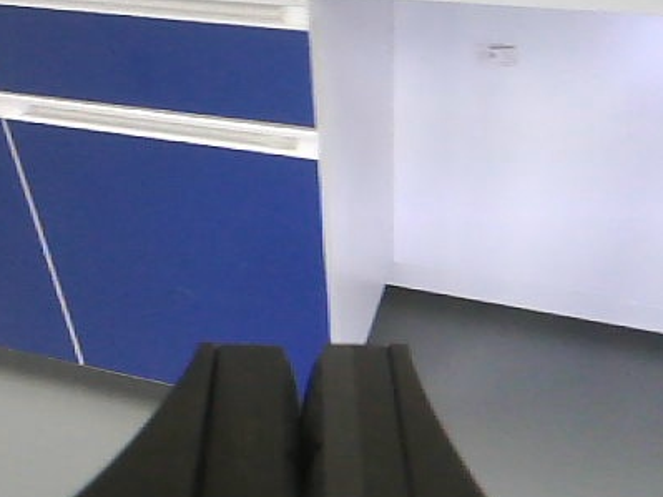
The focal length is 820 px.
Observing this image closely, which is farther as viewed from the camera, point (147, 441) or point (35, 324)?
point (35, 324)

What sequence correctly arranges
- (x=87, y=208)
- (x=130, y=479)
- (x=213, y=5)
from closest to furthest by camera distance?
1. (x=130, y=479)
2. (x=213, y=5)
3. (x=87, y=208)

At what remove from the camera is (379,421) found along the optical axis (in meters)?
0.097

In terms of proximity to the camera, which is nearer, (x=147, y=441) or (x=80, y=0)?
(x=147, y=441)

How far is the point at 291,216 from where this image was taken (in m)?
0.875

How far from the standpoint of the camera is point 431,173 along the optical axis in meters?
1.254

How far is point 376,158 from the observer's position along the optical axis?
108.4 cm

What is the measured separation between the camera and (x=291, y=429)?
9.9cm

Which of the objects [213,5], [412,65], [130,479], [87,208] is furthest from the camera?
[412,65]

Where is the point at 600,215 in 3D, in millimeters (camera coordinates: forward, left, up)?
(1209, -391, 49)

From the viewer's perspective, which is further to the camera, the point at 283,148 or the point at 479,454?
the point at 479,454

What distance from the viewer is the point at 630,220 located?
1.195 meters

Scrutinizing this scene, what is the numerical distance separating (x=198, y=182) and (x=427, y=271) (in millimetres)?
593

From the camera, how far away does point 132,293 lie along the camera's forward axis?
0.989m

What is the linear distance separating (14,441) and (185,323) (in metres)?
0.448

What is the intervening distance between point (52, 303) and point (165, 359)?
160 mm

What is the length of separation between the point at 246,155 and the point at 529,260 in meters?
0.613

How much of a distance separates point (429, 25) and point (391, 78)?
9.2 centimetres

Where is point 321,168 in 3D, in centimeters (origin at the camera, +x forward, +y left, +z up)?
(85.7, 1.0, 8.4)

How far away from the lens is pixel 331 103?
2.739 ft

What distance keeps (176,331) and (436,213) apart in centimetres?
49.1

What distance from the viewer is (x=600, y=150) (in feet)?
3.723

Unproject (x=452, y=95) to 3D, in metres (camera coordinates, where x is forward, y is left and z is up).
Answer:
(1.171, -0.174, 0.220)
